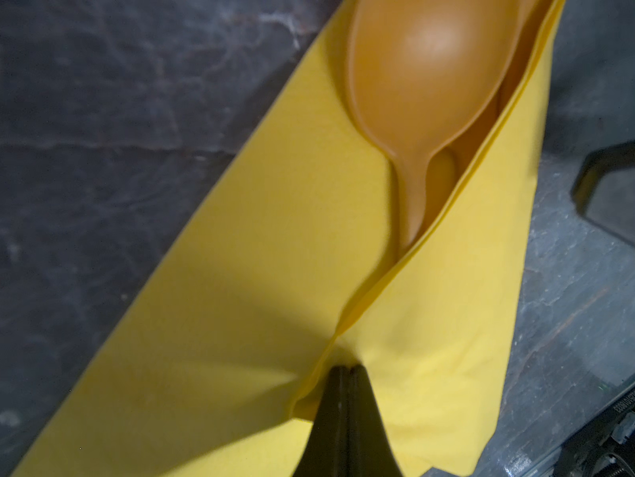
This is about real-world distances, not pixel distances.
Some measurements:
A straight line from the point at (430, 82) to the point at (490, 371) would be 14cm long.
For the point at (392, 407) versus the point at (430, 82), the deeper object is the point at (392, 407).
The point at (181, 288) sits 7cm from the camera.
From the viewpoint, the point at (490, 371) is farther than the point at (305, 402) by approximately 4cm.
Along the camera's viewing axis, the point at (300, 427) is 10cm out.
